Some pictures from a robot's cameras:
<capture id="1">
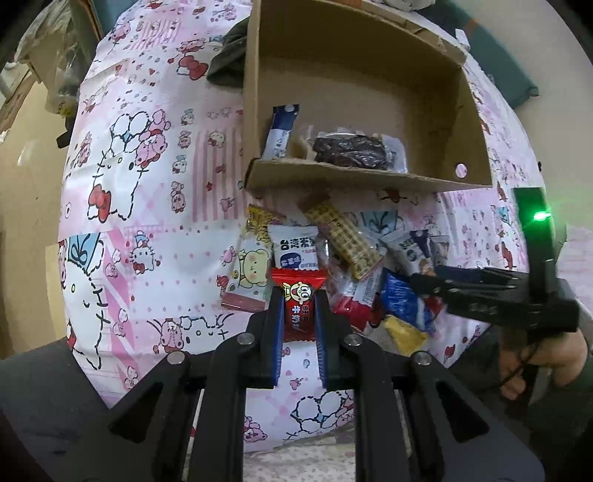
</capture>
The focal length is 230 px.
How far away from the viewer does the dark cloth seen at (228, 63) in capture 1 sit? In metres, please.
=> Approximately 0.208 m.
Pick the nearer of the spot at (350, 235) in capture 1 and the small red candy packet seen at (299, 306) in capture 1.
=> The small red candy packet seen at (299, 306) in capture 1.
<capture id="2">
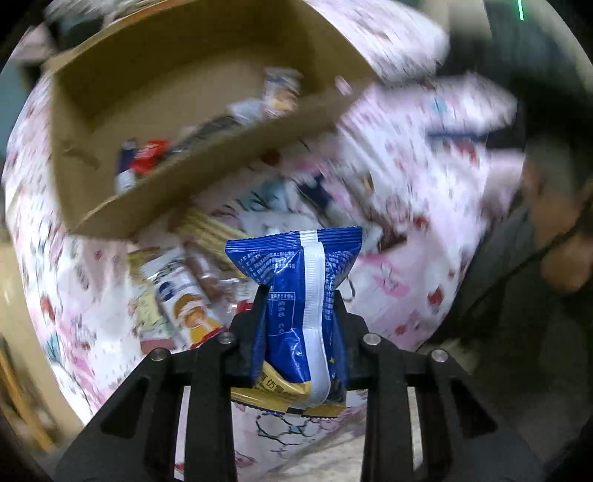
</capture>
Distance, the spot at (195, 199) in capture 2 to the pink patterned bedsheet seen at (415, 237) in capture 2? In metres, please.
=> Approximately 0.228 m.
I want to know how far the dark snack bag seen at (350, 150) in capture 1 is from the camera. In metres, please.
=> Approximately 0.236 m.
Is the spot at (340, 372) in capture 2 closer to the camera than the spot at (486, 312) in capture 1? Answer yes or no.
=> Yes.
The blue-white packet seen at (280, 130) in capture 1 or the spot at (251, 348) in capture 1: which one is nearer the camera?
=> The spot at (251, 348) in capture 1.
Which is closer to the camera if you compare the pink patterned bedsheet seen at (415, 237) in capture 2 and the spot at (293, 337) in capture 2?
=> The spot at (293, 337) in capture 2.
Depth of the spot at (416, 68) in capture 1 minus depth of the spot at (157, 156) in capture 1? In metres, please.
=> Approximately 0.031 m.
